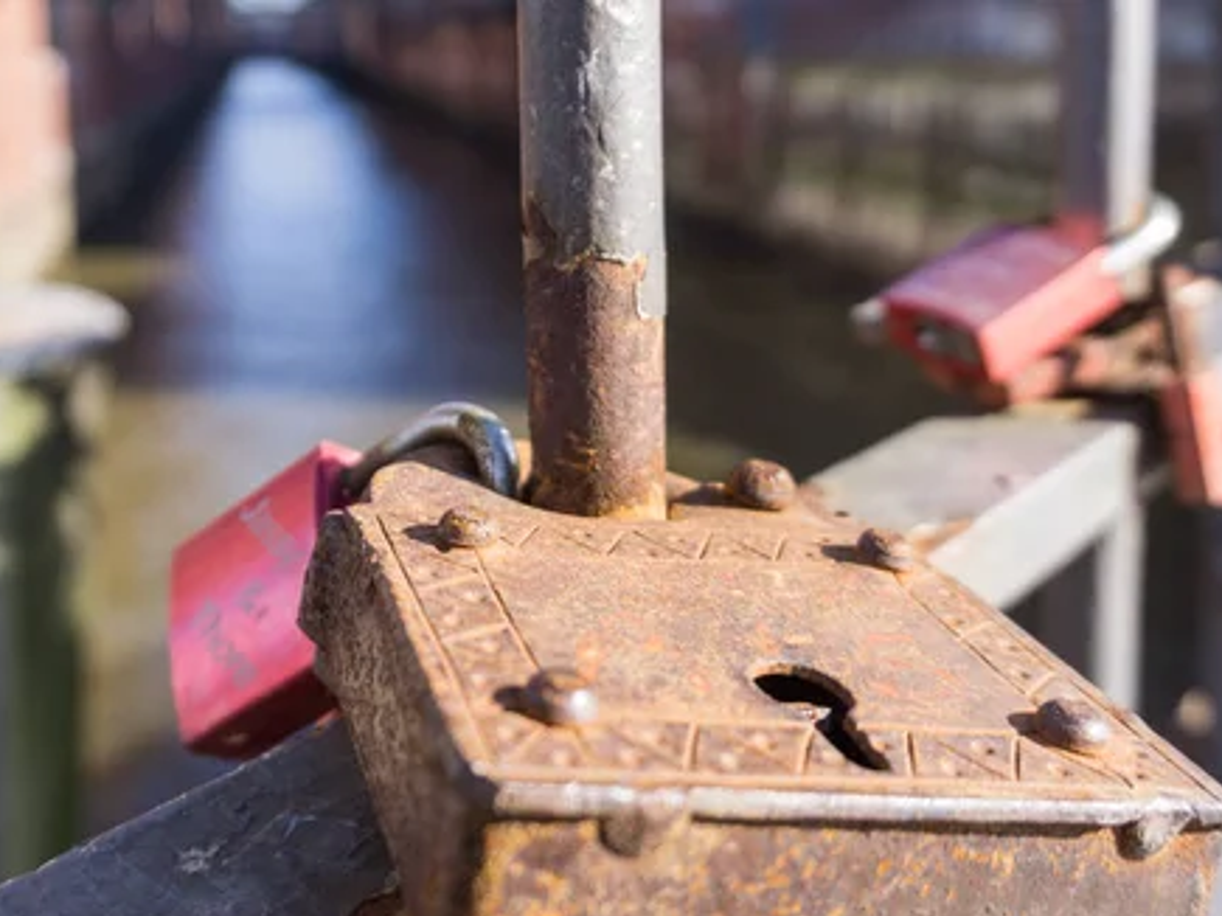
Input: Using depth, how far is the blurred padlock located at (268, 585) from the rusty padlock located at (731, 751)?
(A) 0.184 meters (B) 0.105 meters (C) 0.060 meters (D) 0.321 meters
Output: (B)
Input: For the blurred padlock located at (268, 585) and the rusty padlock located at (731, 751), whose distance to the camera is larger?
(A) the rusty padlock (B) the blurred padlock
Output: (B)
